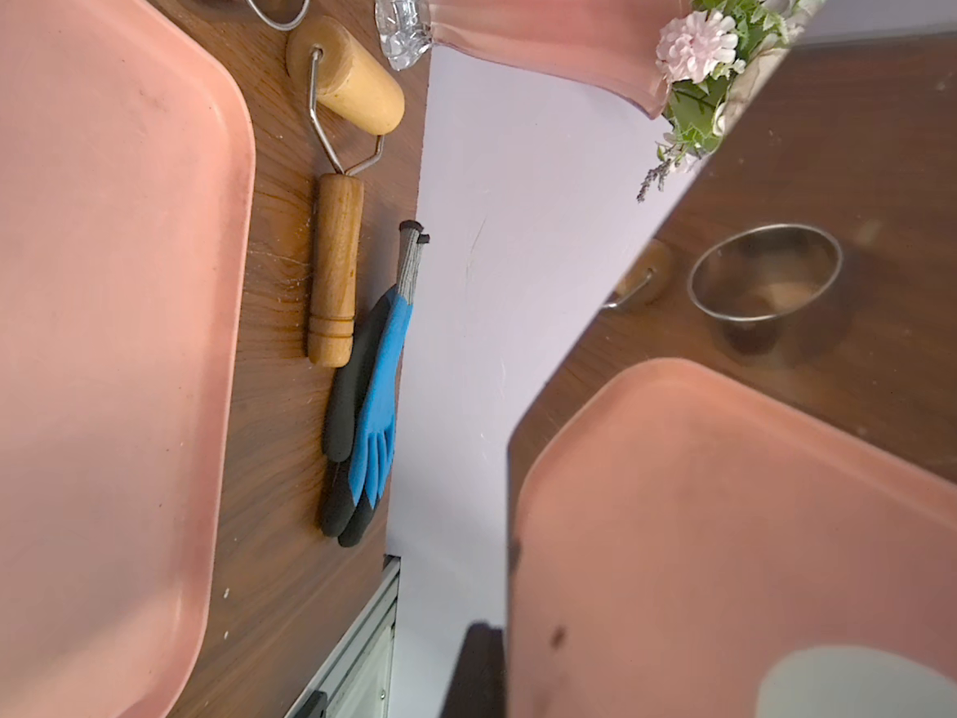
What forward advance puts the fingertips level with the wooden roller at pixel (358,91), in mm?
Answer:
284
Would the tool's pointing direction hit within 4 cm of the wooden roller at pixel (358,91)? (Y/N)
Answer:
N
